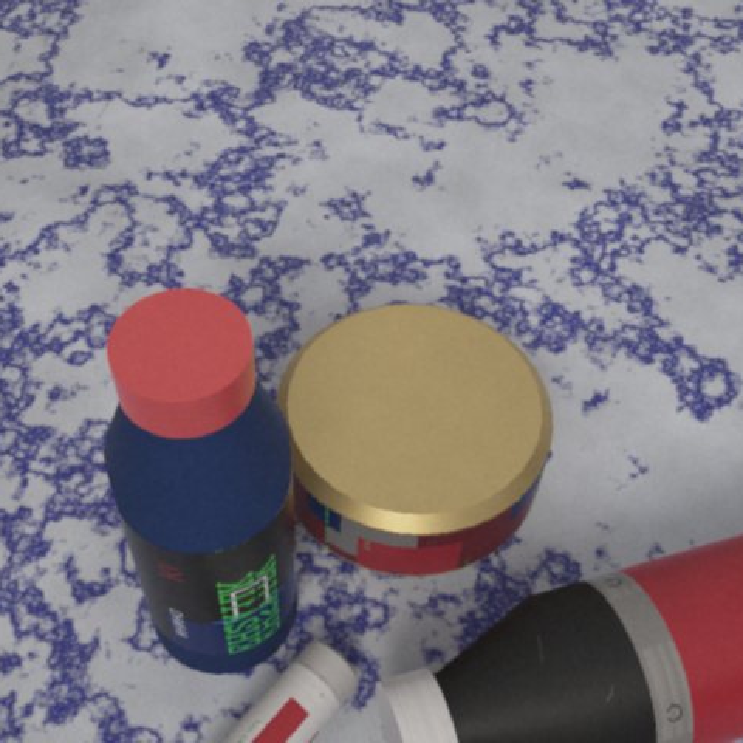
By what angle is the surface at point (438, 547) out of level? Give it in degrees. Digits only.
90

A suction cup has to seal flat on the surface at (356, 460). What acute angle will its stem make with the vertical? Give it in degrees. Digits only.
0

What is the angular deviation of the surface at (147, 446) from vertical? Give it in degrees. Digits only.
19

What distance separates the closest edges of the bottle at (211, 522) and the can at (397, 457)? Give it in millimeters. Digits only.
11

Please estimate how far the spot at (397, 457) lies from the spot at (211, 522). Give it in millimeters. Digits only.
88

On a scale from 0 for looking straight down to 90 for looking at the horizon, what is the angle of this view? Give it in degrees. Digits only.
37

